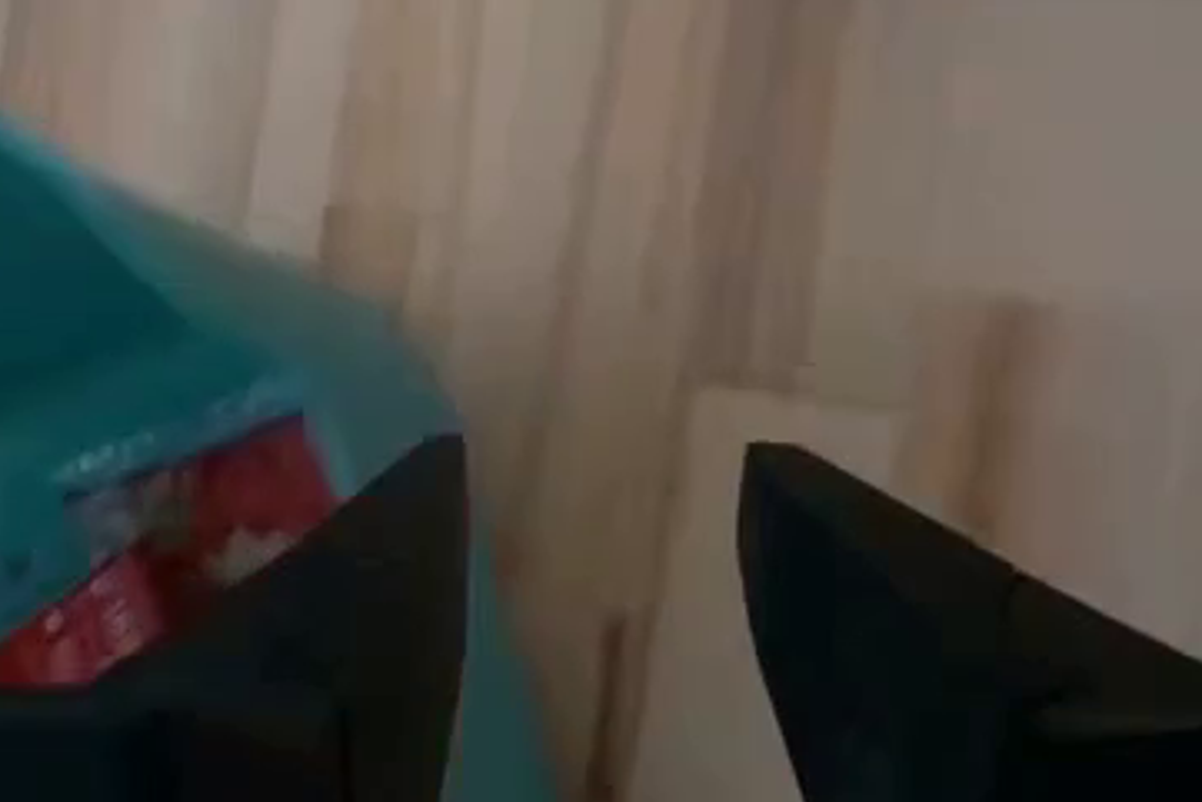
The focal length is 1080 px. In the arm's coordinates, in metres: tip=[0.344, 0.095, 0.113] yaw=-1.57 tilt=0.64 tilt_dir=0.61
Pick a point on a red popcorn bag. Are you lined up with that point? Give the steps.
Red popcorn bag: at (168, 570)
Going straight down, the gripper lands at: (806, 487)
Error right in the image ≈ -0.133 m
Error up in the image ≈ -0.017 m
Image right, in the arm's axes = (cos(yaw), sin(yaw)) = (cos(-1.57), sin(-1.57)) = (0.001, -1.000)
Image up, in the arm's axes = (-sin(yaw), cos(yaw)) = (1.000, 0.001)
Move = error right × image right + error up × image up = -0.133 × (0.001, -1.000) + (-0.017) × (1.000, 0.001) = (-0.017, 0.133) m
New position = tip + move = (0.344, 0.095) + (-0.017, 0.133) = (0.327, 0.228) m
Distance to move = √((-0.017)² + 0.133²) = 0.134 m
Lined up (within 0.02 m)? 0.134 ≥ 0.02, so no
